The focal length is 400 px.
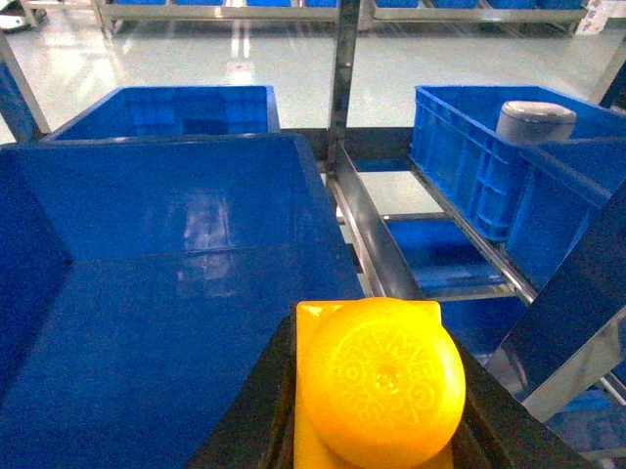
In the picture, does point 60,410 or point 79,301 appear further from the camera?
point 79,301

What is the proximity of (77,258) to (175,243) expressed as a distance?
13.2cm

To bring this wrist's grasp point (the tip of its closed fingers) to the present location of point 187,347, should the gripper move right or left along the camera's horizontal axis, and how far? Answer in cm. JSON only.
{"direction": "left", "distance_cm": 15.7}

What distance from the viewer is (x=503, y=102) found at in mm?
959

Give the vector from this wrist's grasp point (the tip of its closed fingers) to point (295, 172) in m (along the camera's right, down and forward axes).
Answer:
(-0.038, -0.108, 0.373)

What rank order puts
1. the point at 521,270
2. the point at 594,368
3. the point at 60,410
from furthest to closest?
the point at 521,270 > the point at 60,410 > the point at 594,368

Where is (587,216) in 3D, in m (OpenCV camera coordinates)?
(0.304, -0.031, 0.444)

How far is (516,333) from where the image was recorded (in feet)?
0.797

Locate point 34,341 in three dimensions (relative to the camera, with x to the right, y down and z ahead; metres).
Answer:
(-0.319, 0.110, 0.440)

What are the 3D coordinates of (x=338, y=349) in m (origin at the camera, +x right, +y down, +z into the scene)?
(0.003, 0.018, 0.066)

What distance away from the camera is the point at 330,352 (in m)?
0.067

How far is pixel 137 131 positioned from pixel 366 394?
0.961 metres

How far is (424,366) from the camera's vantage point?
6.4 cm

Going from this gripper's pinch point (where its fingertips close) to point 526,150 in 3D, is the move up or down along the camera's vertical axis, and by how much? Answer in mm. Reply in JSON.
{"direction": "up", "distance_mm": 146}

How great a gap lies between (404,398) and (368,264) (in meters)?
0.610

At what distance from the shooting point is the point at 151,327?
0.461 m

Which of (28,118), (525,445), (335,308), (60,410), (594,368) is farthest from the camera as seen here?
(28,118)

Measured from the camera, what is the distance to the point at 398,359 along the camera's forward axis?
0.212ft

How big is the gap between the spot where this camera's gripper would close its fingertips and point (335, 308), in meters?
0.019

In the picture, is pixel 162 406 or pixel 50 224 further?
pixel 50 224

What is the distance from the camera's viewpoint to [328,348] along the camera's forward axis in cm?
6.7

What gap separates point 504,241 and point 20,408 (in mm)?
658

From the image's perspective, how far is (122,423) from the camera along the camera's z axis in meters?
0.372

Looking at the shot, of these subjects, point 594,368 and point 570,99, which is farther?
point 570,99

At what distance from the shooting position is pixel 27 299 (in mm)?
444

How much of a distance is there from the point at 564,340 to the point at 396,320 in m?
0.186

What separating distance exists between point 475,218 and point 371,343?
674mm
